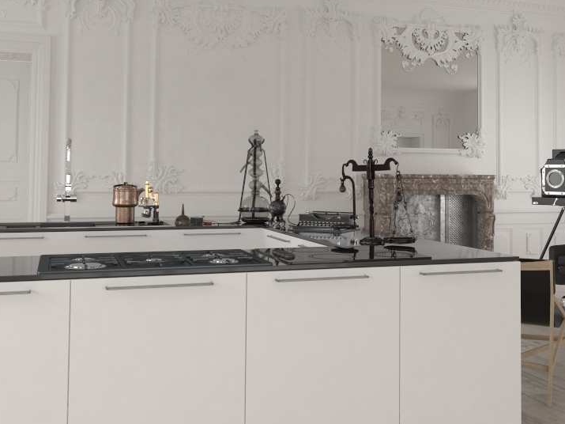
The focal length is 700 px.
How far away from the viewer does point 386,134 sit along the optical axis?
8.21m

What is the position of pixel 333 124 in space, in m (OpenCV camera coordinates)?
(0.58, -1.01, 8.00)

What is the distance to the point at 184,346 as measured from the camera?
2574 mm

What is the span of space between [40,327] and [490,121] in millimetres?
7253

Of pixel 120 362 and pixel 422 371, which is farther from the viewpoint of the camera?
pixel 422 371

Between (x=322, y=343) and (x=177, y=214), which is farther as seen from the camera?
(x=177, y=214)

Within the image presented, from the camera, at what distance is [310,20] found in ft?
25.7

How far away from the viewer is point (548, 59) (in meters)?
8.86

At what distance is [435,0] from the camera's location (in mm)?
8299

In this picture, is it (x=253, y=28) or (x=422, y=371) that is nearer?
(x=422, y=371)

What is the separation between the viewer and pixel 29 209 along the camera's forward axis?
279 inches

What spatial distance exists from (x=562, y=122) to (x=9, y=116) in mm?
6747

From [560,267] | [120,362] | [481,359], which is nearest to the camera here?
[120,362]

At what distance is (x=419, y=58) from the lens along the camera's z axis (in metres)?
8.28

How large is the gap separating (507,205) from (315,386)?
6668mm

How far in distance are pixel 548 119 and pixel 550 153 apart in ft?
1.46

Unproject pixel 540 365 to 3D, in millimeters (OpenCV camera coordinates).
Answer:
(1414, 837, 3864)

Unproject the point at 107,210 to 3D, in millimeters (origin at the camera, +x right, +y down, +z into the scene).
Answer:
(-1797, -28, 7309)

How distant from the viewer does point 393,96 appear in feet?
27.0

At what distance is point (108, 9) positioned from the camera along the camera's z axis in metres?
7.19

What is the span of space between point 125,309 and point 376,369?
1.01m

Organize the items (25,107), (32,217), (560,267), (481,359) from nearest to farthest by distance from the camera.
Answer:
1. (481,359)
2. (560,267)
3. (32,217)
4. (25,107)

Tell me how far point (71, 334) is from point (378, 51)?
6367mm
